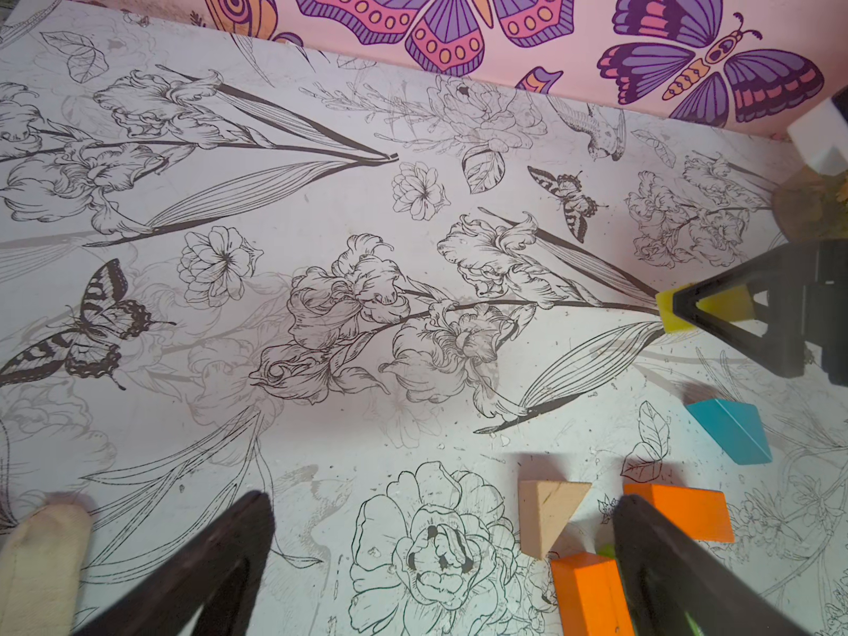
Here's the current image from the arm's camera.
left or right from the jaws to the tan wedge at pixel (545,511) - Right
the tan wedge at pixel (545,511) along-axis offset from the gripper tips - 82 millimetres
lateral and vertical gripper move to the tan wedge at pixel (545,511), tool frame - Right: 61 millimetres, then down: 115 millimetres
